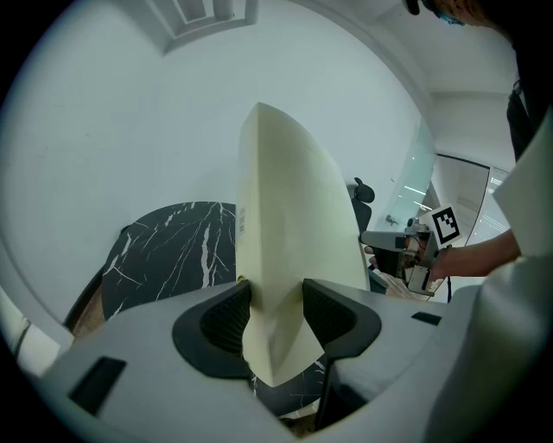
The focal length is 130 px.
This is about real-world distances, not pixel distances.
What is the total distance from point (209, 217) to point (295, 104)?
3.066 ft

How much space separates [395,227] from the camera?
1.182m

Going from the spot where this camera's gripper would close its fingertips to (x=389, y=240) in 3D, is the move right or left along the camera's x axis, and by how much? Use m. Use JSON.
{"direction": "right", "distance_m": 0.182}

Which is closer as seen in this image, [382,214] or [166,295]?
[166,295]

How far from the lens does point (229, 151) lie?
789 millimetres

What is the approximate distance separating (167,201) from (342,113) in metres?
1.522

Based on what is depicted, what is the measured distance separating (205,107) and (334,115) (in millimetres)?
945

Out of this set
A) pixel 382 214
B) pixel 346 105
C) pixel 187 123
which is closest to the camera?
pixel 187 123

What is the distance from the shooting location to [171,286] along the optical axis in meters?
0.212

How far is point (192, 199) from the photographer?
2.762ft

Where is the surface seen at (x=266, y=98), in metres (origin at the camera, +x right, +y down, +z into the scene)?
(-0.068, -0.815, 0.690)

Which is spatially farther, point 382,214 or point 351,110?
point 382,214

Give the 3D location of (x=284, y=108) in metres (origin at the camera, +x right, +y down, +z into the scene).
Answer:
(0.055, -0.764, 0.742)

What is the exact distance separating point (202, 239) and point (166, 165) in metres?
0.753

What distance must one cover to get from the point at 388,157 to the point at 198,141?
1.734 metres

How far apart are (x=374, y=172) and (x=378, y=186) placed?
17.6cm

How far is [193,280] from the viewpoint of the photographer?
0.250 metres

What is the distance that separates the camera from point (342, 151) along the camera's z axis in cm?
95.1

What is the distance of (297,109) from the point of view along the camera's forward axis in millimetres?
758

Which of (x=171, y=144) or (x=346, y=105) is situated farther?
(x=346, y=105)

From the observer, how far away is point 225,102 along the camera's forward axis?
2.137 ft

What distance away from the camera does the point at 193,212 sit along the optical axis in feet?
1.703

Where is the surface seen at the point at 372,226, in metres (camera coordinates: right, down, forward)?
(1.146, 0.086, 1.350)

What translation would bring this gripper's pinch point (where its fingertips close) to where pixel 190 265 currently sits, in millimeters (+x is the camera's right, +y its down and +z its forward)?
(-224, 63, 173)

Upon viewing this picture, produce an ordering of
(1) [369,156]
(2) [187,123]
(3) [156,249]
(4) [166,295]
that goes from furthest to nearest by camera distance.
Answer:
(1) [369,156]
(2) [187,123]
(3) [156,249]
(4) [166,295]

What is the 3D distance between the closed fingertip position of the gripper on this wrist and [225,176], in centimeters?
88.8

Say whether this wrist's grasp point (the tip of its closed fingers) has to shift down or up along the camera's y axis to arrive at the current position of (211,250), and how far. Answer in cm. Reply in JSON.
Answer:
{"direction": "down", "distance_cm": 4.0}
